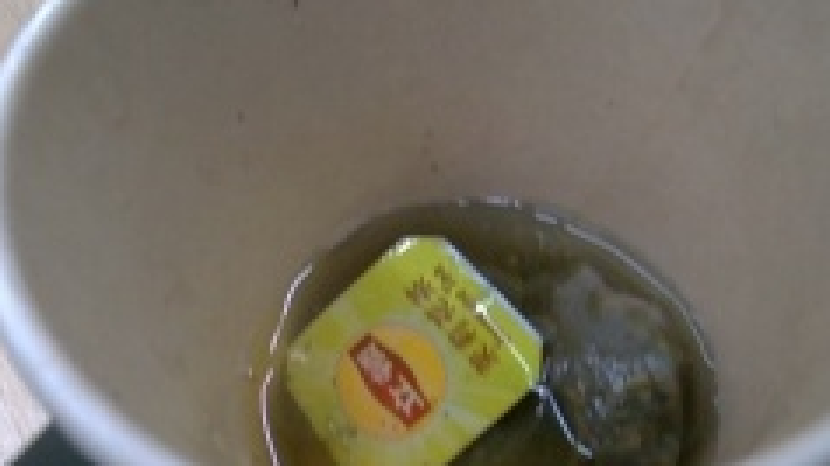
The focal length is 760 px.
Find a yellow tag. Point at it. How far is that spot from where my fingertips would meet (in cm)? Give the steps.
Where the fingertips would meet: pixel (461, 387), depth ≈ 11.2 cm
Yellow tag: pixel (415, 359), depth ≈ 9.1 cm
Ahead = object depth - fingertip depth = 9.1 - 11.2 = -2.1 cm
Right of the fingertips ≈ -0.7 cm
Down from the fingertips ≈ -0.5 cm
Straight-line distance = √(ahead² + right² + down²) = √((-2.1)² + (-0.7)² + (-0.5)²) = 2.3 cm
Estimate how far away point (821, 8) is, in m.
0.060
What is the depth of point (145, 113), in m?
0.068
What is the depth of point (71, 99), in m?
0.060
